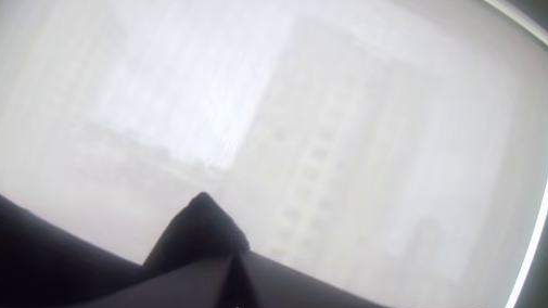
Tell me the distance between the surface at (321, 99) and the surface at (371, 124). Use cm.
10.3cm
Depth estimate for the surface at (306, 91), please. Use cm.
66.0cm
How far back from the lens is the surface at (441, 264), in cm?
65.8cm
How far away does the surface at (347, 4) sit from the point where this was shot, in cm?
68.1cm
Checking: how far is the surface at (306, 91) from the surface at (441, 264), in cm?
42.3cm
